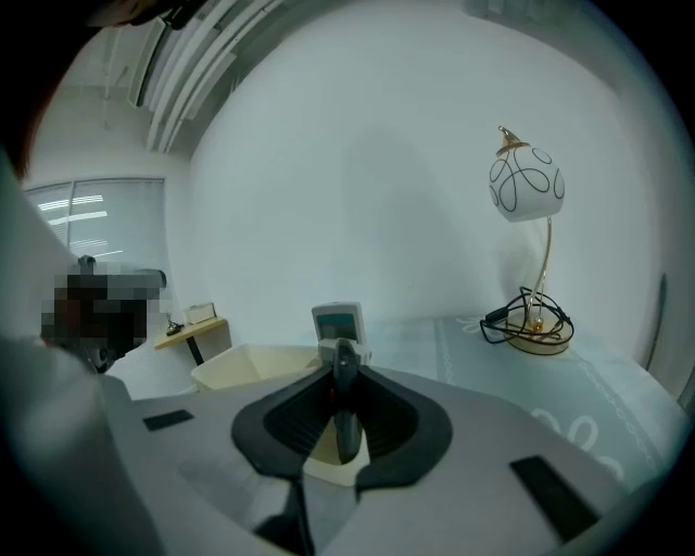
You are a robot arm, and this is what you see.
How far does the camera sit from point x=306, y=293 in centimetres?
67.0 cm
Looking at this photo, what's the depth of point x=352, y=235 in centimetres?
53.3 cm
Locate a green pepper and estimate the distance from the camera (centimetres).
not found
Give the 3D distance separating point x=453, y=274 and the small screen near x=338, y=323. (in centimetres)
40.2 cm
